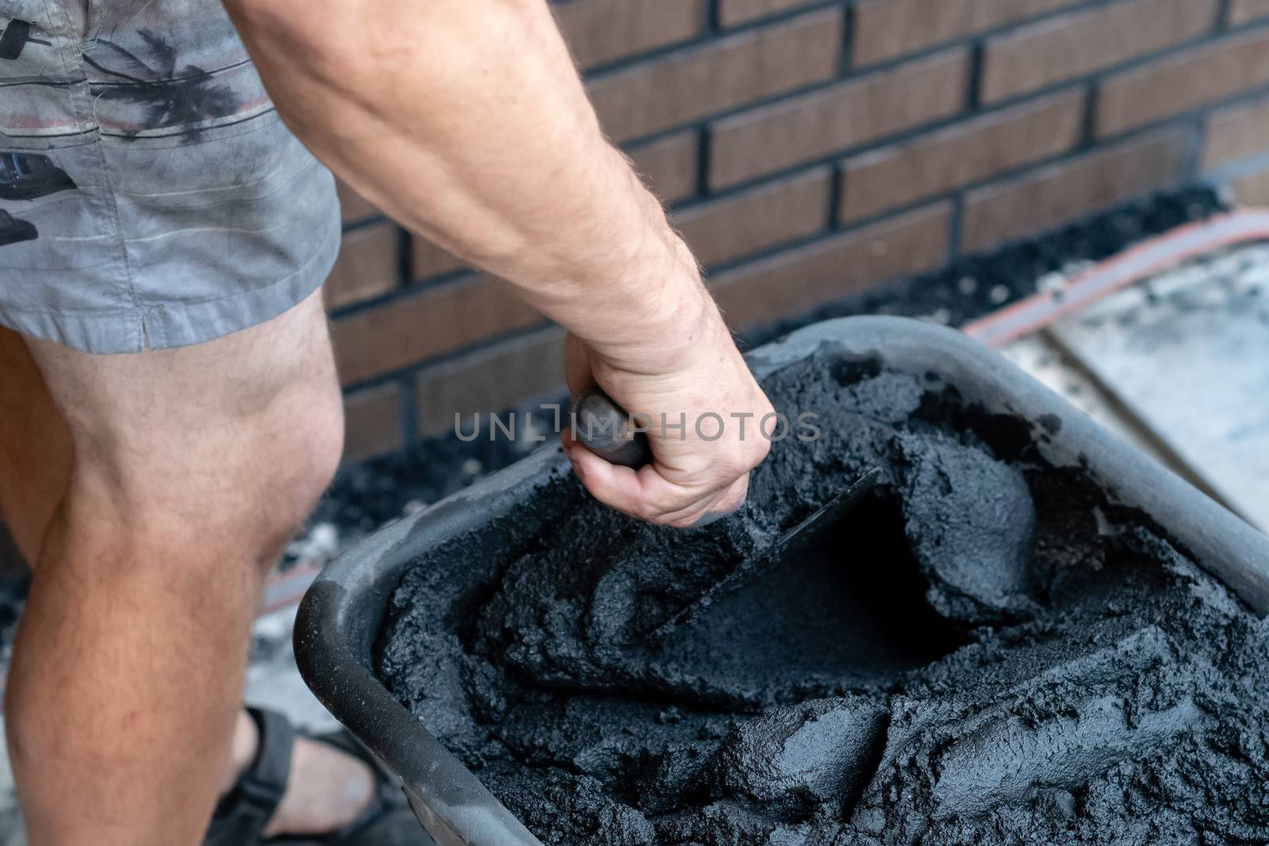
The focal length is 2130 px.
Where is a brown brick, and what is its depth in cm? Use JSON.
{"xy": [717, 75], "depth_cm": 162.6}
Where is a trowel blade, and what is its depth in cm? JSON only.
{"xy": [774, 549], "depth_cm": 109.2}
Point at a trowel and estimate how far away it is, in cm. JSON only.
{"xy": [638, 453], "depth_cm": 101.3}
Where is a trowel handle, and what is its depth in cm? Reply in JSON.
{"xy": [609, 430], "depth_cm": 99.4}
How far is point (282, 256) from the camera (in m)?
1.11
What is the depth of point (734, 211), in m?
1.73
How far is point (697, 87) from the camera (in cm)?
162.5
